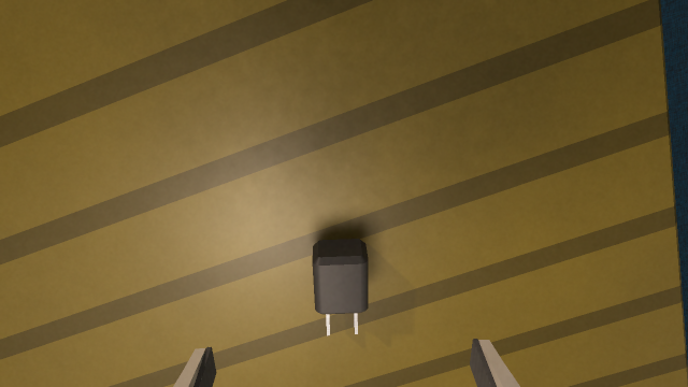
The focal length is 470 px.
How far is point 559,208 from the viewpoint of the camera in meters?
0.206

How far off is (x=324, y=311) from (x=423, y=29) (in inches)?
4.75

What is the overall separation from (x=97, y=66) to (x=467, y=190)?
6.08 inches

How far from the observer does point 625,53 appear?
179 millimetres

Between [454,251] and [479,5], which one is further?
[454,251]

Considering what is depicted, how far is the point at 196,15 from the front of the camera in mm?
168

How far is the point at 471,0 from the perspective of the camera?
16.9 cm

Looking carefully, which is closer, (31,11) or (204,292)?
(31,11)

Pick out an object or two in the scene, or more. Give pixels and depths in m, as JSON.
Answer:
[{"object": "charger", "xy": [341, 277], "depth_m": 0.194}]

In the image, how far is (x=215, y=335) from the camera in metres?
0.228

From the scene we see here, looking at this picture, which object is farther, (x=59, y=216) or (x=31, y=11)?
(x=59, y=216)

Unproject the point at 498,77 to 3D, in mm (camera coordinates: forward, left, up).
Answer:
(181, -60, 45)

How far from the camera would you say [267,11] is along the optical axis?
0.552ft

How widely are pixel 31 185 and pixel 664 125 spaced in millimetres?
262

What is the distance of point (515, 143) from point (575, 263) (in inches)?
2.76

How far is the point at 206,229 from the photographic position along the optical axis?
0.669ft

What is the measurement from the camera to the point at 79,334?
225 mm

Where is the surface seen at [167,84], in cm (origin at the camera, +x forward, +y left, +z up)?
(17.8, 6.7, 4.2)
